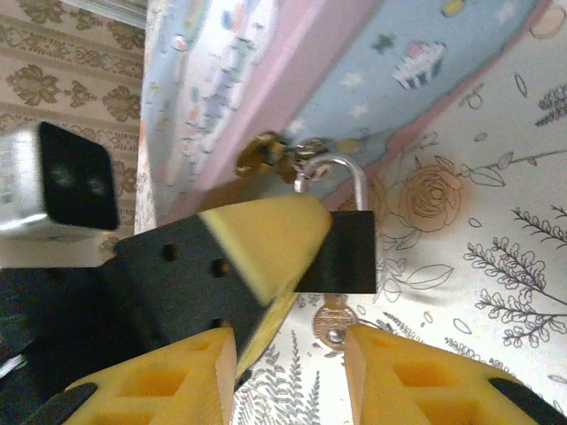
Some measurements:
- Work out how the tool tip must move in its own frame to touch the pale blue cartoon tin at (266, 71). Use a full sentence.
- The gripper should go 0.007 m left, 0.067 m up and 0.037 m forward.
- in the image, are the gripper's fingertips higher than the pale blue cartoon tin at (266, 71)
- No.
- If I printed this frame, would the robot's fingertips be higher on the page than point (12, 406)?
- Yes.
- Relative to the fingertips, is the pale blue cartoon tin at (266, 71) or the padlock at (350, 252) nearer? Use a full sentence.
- The hand is nearer to either the pale blue cartoon tin at (266, 71) or the padlock at (350, 252), and that one is the padlock.
